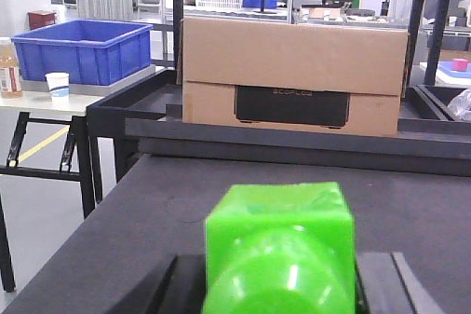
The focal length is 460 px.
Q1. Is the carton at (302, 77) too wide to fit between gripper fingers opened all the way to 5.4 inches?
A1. Yes

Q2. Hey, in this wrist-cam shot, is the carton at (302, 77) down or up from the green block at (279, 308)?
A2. up

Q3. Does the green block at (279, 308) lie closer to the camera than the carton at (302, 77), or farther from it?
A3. closer

